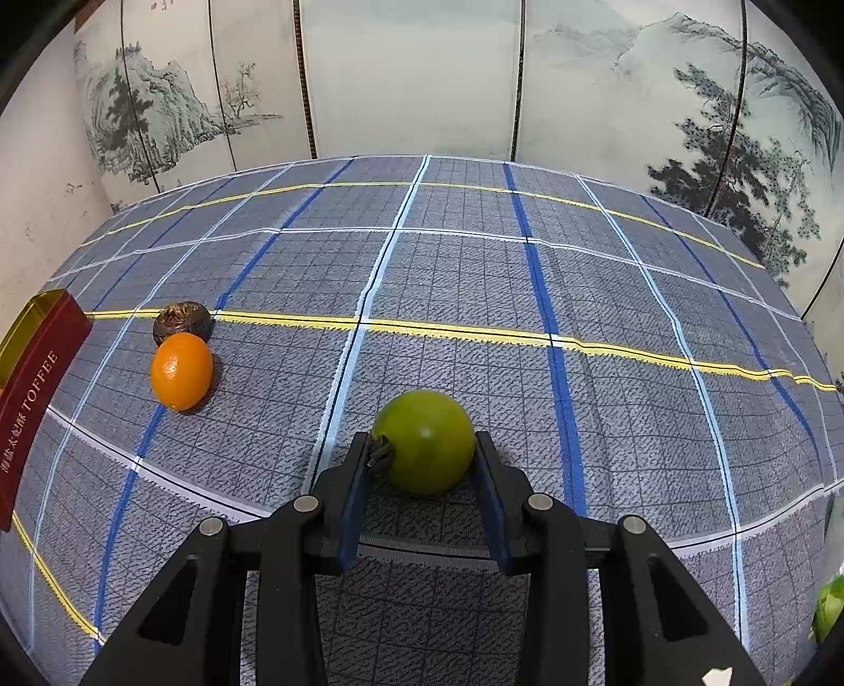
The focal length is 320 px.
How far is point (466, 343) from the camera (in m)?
0.164
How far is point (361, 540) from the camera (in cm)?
10.4
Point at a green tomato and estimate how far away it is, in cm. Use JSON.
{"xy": [429, 432], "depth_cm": 9.9}
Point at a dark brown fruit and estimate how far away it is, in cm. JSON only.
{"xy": [185, 315], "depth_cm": 15.4}
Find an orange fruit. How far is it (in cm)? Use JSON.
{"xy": [183, 365], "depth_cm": 12.4}
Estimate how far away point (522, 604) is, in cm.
8.6
